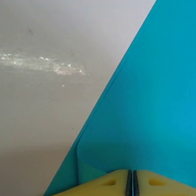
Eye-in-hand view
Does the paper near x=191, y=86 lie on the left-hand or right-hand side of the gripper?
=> That's right.
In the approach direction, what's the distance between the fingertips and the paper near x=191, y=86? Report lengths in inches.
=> 1.5 in more.
